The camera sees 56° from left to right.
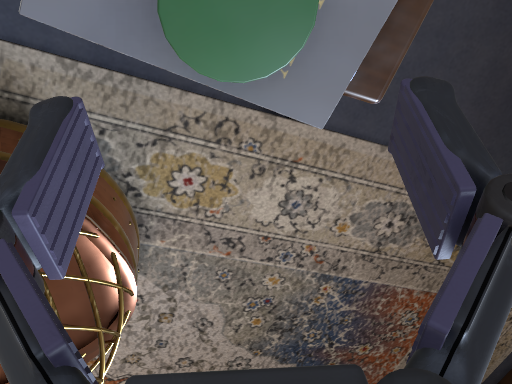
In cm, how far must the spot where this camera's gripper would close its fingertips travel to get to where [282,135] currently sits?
83.1

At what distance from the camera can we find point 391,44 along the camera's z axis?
11.75 inches

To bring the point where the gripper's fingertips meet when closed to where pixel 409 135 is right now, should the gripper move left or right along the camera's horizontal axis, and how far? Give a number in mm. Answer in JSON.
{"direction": "right", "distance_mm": 43}

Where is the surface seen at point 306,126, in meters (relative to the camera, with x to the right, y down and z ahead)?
(0.101, -0.131, 0.956)

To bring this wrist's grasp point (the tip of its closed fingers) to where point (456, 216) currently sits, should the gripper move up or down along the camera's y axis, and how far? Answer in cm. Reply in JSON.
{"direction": "down", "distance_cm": 2.3}

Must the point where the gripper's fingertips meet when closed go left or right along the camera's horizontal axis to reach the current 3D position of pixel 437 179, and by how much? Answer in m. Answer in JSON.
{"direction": "right", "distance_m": 0.045}

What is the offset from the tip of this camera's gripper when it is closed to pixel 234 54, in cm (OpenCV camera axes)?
(-0.6, -4.1, 6.7)

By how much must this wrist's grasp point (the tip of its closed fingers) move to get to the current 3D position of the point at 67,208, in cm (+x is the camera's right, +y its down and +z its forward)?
(-4.3, 2.1, -1.8)

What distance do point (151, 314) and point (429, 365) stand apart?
1.180 meters

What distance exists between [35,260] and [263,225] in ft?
3.190

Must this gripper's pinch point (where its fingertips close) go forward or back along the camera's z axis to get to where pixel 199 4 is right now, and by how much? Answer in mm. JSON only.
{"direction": "forward", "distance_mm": 54}

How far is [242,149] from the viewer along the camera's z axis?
3.158 ft

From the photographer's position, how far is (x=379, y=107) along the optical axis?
96.5 centimetres

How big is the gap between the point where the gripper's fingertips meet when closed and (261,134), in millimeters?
821

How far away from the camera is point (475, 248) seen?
0.087m

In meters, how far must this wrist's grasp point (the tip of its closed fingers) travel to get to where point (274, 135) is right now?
0.827

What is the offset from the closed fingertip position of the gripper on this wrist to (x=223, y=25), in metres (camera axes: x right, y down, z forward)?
(-0.010, -0.051, 0.060)

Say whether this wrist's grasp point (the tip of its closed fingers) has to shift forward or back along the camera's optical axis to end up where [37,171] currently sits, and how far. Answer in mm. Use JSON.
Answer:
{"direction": "back", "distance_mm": 28}

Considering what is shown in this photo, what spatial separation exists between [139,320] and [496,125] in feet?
3.118

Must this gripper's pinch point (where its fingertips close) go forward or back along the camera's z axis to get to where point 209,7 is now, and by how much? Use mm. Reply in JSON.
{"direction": "forward", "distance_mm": 55}
